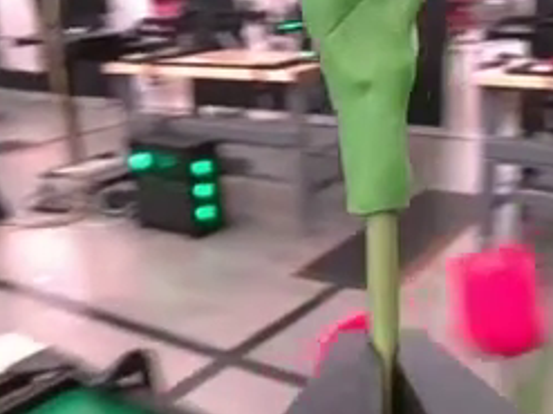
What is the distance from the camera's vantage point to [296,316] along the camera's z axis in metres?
2.783

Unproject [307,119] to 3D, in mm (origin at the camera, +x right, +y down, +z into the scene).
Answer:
(154, -413, 3478)

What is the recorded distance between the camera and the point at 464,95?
17.075 ft

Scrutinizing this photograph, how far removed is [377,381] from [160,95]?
406.0 centimetres

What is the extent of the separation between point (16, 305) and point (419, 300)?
5.415 ft

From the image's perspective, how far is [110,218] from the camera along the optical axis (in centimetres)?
404.1

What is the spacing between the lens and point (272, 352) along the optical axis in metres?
2.534

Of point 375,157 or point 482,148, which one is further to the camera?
point 482,148

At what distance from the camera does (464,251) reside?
3.268 metres

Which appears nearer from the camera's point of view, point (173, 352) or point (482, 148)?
point (173, 352)

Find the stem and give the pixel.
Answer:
(375, 289)

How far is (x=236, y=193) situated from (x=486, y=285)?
151.55 inches

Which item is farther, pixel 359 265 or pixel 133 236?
pixel 133 236

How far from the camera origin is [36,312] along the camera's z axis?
296.5cm

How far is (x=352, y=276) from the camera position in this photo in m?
3.082

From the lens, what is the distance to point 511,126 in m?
3.049

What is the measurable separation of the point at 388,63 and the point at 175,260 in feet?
10.940

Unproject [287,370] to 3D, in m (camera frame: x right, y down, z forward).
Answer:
(0.040, 0.546, 2.413)
